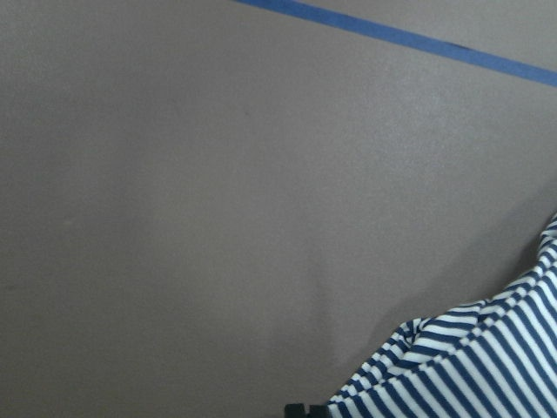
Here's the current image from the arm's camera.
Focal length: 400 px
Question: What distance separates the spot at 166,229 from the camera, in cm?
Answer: approx. 17.8 centimeters

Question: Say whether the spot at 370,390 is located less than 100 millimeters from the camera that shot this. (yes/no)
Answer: no

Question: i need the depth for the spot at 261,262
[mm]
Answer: approx. 180 millimeters

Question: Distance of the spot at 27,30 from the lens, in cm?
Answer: approx. 19.7 centimeters

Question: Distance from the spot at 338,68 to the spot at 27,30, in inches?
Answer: approx. 6.1 inches

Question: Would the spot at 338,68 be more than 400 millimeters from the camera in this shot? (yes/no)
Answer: no

